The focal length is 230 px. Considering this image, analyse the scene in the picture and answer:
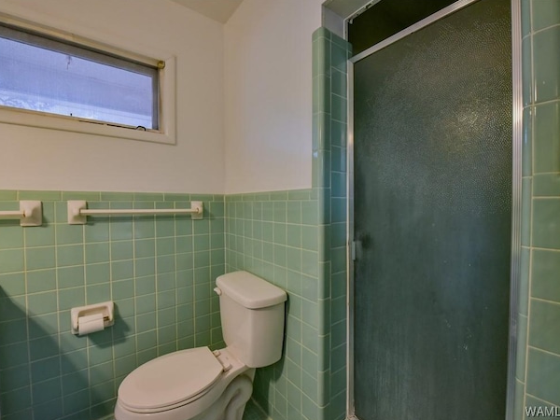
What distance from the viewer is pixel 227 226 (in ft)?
5.44

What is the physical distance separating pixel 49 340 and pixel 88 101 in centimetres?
126

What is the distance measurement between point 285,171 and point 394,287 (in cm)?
71

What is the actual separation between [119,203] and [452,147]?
157 centimetres

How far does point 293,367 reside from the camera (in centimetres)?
114

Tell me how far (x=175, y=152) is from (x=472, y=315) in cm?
163

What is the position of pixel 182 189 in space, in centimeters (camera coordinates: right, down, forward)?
(-64, -13, 148)

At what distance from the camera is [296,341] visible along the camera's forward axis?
113 centimetres

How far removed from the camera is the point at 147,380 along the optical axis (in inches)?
41.0

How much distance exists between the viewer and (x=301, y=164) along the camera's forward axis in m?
1.08

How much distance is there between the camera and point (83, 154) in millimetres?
1183

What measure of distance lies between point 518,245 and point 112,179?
174cm

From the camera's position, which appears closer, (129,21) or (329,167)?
(329,167)

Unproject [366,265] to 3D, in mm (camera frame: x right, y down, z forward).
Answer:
(394, 254, 1068)

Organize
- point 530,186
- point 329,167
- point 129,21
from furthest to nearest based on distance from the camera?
point 129,21
point 329,167
point 530,186

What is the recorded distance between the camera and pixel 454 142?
0.80m

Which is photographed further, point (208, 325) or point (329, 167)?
point (208, 325)

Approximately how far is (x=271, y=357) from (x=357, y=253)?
687mm

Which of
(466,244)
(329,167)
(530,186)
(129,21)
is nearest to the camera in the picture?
(530,186)

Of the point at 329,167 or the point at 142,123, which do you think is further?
the point at 142,123

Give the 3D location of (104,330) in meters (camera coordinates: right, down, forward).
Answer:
(-0.97, 0.66, 1.24)

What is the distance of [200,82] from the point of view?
1544 millimetres

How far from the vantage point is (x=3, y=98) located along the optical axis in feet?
3.47
